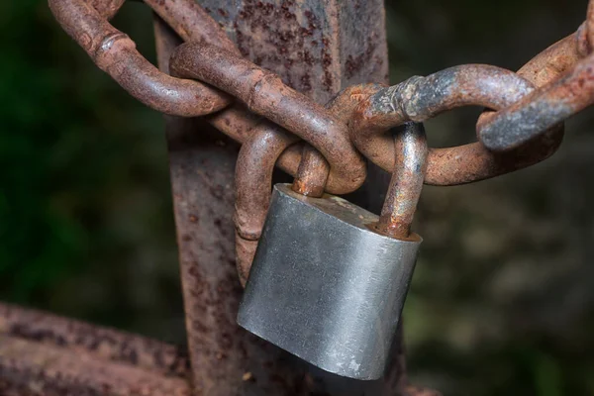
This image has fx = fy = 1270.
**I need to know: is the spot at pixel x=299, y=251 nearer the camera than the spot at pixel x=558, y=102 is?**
no

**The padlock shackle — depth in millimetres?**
I'd estimate 329 millimetres.

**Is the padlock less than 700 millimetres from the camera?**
yes

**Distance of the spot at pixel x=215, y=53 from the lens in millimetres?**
Roughly 341 millimetres.

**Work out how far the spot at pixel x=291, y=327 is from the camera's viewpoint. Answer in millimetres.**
Looks like 347 millimetres.

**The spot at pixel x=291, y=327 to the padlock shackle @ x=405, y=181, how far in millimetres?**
About 53 millimetres, straight-line.

